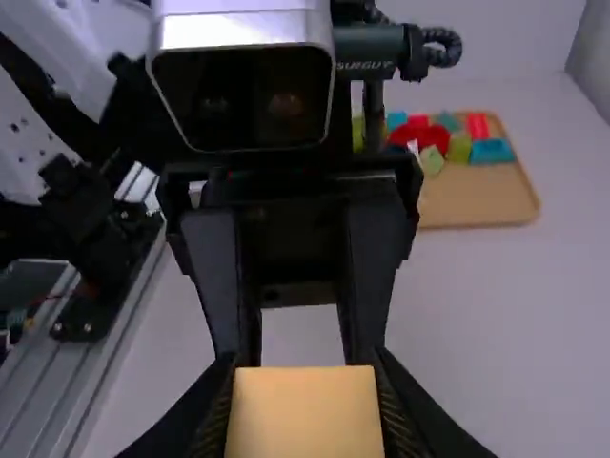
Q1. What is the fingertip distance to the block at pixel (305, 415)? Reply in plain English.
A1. Distance from the claw tips to the block at pixel (305, 415) is estimated at 13 mm.

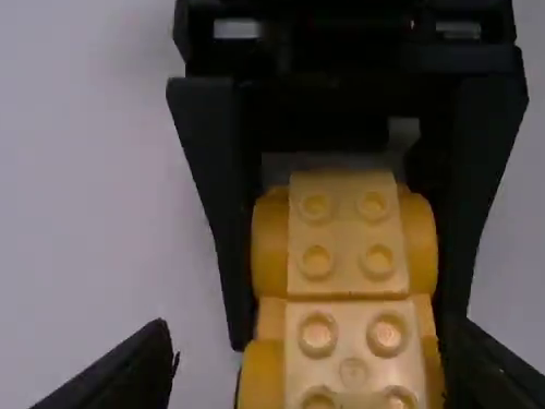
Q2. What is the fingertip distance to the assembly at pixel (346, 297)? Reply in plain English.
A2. Distance from the claw tips to the assembly at pixel (346, 297) is estimated at 16 mm.

